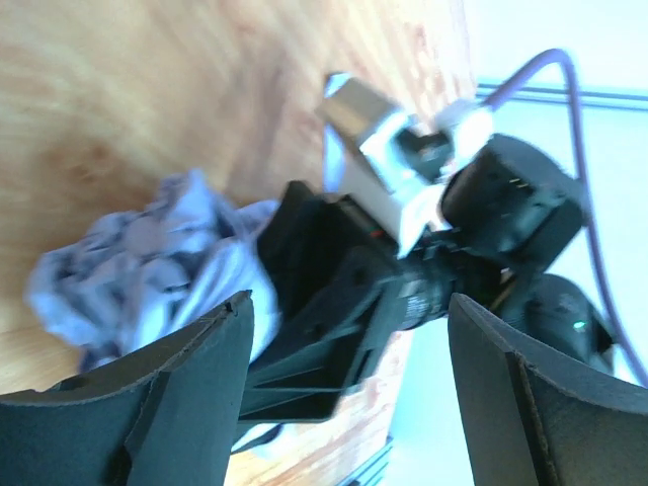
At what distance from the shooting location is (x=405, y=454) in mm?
821

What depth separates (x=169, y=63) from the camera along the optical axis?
0.685 ft

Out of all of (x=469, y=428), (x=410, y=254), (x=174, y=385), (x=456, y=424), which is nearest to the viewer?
(x=174, y=385)

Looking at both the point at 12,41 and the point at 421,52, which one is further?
the point at 421,52

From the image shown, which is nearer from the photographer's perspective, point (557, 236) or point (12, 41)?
point (12, 41)

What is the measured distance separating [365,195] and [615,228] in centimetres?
71.3

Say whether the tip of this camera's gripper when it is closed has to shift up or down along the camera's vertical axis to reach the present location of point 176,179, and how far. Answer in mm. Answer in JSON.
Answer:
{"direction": "up", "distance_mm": 45}

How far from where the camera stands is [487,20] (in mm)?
688

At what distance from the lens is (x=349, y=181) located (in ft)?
0.763

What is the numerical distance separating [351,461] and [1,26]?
2.029ft

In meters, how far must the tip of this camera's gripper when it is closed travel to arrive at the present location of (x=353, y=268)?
0.043

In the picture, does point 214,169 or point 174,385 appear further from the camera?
point 214,169

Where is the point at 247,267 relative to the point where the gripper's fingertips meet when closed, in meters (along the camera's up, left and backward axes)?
(0.009, 0.039, -0.027)

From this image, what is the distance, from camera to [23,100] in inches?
6.28

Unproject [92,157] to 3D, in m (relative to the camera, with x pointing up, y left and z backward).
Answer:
(0.035, 0.095, -0.186)

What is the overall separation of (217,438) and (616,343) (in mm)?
268

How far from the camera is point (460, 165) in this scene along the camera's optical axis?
184 millimetres

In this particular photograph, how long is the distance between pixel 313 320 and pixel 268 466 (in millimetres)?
252

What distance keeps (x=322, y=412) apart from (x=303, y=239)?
3.61 inches

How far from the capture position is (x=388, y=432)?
834mm

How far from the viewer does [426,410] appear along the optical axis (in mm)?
811

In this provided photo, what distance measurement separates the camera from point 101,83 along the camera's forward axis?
0.183 m

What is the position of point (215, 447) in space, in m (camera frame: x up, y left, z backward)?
(-0.050, 0.026, -0.108)

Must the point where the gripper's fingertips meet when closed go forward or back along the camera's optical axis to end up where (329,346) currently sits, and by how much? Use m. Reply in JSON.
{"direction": "forward", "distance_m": 0.064}

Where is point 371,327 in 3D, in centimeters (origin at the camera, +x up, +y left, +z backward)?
(-3.9, -2.2, -19.8)

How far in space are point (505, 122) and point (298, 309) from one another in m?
0.786

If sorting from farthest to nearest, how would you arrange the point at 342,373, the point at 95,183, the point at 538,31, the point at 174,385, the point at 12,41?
the point at 538,31 > the point at 342,373 > the point at 95,183 > the point at 12,41 > the point at 174,385
